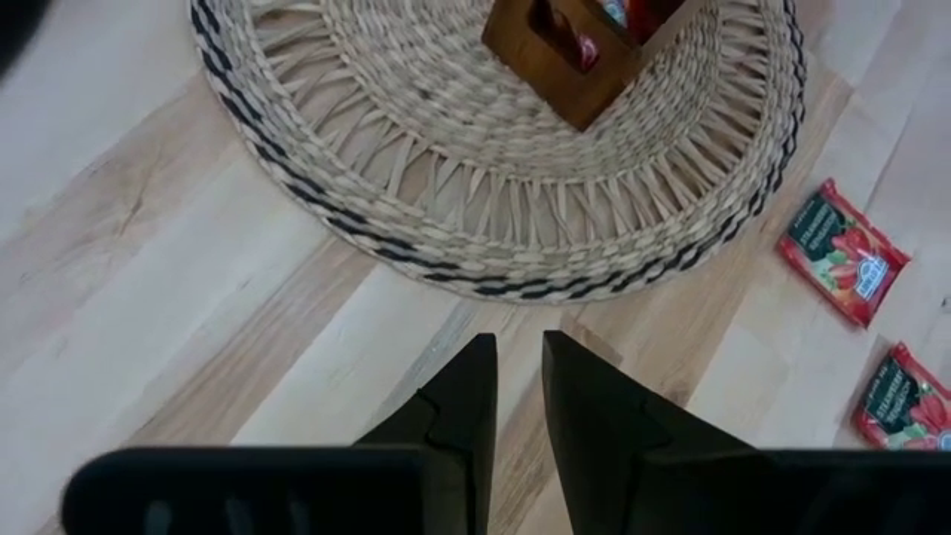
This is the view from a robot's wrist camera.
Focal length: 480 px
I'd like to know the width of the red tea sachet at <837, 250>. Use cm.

roughly 7.4 centimetres

